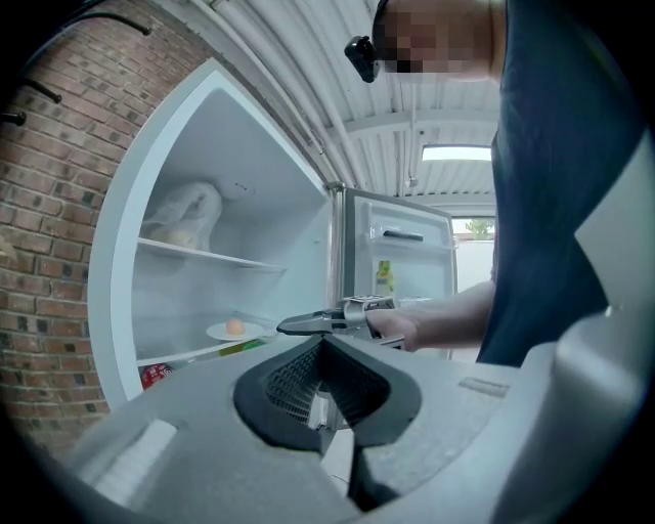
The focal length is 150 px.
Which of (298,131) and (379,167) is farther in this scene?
(379,167)

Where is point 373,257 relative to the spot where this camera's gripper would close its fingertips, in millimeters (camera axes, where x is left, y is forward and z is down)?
(-123, 321, -63)

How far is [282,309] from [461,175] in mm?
3170

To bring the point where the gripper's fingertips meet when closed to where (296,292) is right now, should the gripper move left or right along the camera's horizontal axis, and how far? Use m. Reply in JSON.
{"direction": "left", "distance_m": 0.107}

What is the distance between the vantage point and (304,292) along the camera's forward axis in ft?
1.56

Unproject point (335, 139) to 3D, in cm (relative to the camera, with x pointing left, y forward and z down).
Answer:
(-8.4, 135.5, -125.4)

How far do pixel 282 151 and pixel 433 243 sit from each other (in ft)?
1.84

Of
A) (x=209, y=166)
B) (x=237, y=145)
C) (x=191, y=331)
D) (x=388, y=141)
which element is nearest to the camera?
(x=237, y=145)

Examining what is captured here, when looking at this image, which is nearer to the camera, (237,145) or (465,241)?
(237,145)

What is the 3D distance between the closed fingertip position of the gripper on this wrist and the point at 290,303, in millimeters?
410

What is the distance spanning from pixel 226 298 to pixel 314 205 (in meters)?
0.52

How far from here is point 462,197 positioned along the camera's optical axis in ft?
7.56

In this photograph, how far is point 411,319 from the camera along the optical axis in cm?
18.1

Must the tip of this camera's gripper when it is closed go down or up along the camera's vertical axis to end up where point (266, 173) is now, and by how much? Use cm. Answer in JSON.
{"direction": "up", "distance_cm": 26.9}

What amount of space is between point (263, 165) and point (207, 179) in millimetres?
168

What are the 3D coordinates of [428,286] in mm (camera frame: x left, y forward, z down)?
(-346, 470, 86)

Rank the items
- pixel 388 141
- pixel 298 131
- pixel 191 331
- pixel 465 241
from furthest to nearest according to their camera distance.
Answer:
pixel 465 241
pixel 388 141
pixel 298 131
pixel 191 331

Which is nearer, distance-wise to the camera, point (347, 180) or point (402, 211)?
point (402, 211)

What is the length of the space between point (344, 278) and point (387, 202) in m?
0.30

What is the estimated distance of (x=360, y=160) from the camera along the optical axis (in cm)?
195.5

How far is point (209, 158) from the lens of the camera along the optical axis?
0.25m

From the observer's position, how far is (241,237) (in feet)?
2.05

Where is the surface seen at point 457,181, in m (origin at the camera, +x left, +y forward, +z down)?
(-2.289, 2.046, -1.389)

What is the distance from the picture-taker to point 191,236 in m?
0.32

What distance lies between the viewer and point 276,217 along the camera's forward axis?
0.56 m

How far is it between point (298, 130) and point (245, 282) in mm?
1520

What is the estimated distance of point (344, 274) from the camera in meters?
0.43
